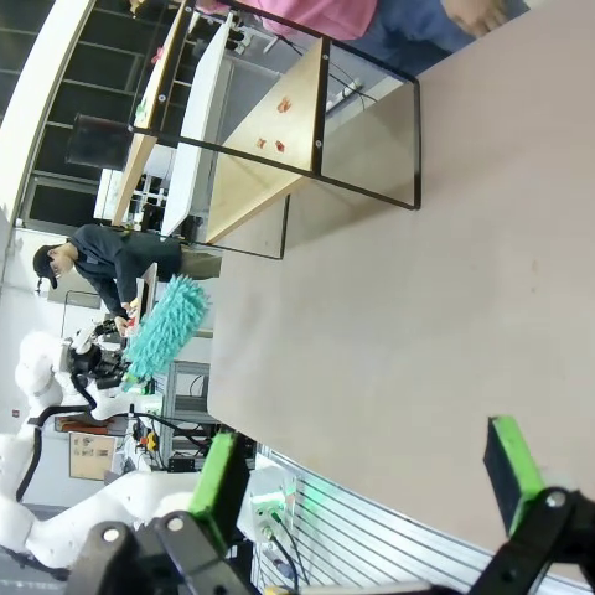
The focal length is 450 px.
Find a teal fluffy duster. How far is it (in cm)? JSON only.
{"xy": [172, 322], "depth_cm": 90.1}
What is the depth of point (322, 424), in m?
0.69
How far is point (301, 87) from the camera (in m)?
0.53
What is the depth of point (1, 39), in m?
3.65
